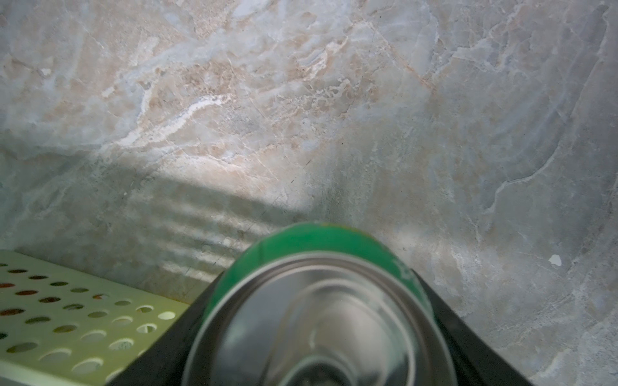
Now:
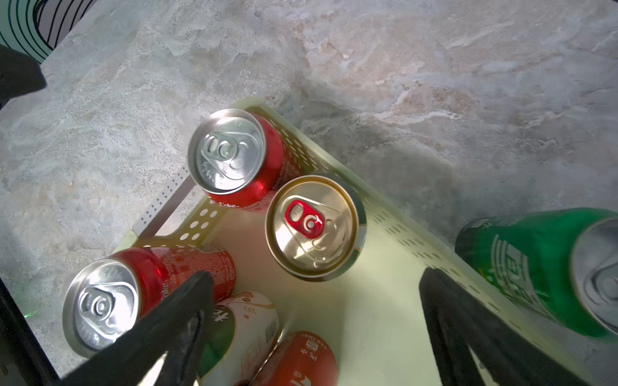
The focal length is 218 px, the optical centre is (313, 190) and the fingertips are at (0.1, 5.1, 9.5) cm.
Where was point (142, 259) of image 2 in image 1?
out of view
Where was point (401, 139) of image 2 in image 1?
[166, 162]
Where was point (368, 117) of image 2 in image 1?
[112, 150]
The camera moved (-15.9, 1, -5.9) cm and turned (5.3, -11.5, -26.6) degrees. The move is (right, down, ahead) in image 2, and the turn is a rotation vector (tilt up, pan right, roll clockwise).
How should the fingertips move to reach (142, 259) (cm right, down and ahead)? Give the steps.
Same point in image 1: out of view, so can't triangulate
Depth ≈ 14.0 cm
Right of the camera ≈ -11.1 cm
Down from the camera ≈ 4.2 cm
Offset = (right, down, depth) − fingertips = (-11.1, 4.2, 14.0) − (0.1, 5.1, 9.5) = (-11.2, -0.9, 4.5) cm
Between the fingers? no
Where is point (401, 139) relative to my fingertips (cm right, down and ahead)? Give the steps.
Same point in image 1: (166, 162)
Lens distortion: small
Corrected for the turn = (166, 162) rotated by (-5.3, 11.5, 26.6) degrees = (243, 137)
Parallax in x = 243 − 401 = -158 px
Pixels from centre = 243 − 313 = -70 px
Depth = (focal length × move right − pixels from centre × move ahead) / parallax = (218 × (-15.9) − (-70) × (-5.9)) / (-158) = (-3466.2 − 413) / (-158) = -3879.2 / (-158) = 24.6 cm
Right of the camera ≈ 10.0 cm
Down from the camera ≈ -5.4 cm
Offset = (right, down, depth) − fingertips = (10.0, -5.4, 24.6) − (0.1, 5.1, 9.5) = (9.9, -10.5, 15.1) cm
Between the fingers? no
